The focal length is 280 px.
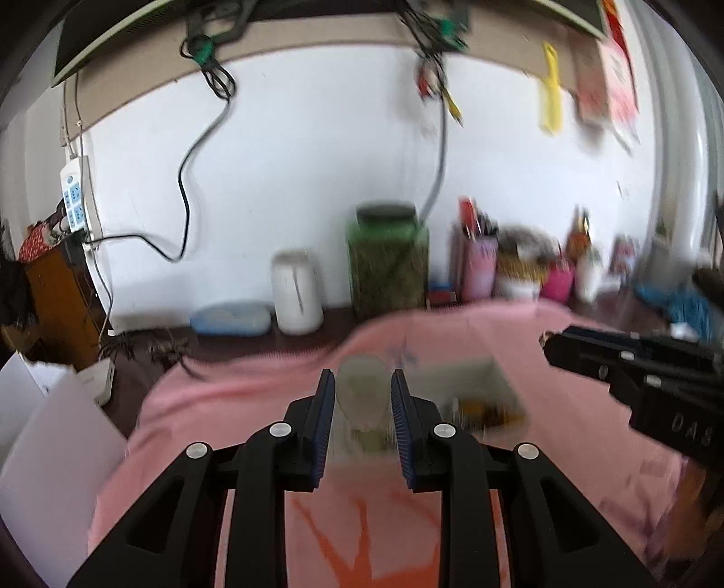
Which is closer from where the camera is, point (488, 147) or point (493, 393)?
point (493, 393)

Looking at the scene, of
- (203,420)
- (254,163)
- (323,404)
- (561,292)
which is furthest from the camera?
(561,292)

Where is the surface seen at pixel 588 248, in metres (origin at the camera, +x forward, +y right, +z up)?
(0.436, 0.477, 0.127)

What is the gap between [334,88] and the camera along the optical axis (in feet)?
1.007

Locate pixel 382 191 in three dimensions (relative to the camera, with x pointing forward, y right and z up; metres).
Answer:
(0.400, 0.029, 0.179)

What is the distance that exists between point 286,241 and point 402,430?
1.271 feet

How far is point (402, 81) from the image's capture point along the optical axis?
0.311 m

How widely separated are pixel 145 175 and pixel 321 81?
0.316 m

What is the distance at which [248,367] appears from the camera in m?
0.329

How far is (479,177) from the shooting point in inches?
15.93

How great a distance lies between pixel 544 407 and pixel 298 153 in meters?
0.462

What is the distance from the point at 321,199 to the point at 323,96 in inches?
6.40

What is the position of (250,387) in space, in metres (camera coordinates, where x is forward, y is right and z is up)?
(0.302, -0.134, -0.095)

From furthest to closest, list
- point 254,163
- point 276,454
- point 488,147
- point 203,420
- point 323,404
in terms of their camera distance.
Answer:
point 488,147 → point 254,163 → point 203,420 → point 323,404 → point 276,454

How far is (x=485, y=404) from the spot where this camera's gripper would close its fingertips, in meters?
0.192

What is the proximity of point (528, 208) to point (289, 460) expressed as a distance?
555 millimetres

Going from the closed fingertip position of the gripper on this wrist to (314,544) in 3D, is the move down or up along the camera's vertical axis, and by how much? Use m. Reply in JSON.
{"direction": "down", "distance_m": 0.152}

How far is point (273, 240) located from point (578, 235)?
2.030ft

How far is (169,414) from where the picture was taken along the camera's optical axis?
0.849 feet

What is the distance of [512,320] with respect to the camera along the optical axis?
0.401 m

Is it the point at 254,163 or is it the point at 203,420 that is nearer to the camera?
the point at 203,420

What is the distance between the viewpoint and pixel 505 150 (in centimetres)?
38.1

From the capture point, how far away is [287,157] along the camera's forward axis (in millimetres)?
352

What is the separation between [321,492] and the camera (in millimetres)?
202

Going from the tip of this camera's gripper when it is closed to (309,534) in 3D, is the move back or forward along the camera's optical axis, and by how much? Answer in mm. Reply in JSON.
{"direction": "forward", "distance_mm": 36}

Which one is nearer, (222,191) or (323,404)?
(323,404)

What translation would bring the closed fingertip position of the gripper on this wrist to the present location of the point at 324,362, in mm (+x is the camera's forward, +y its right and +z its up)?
(205, -47, -32)
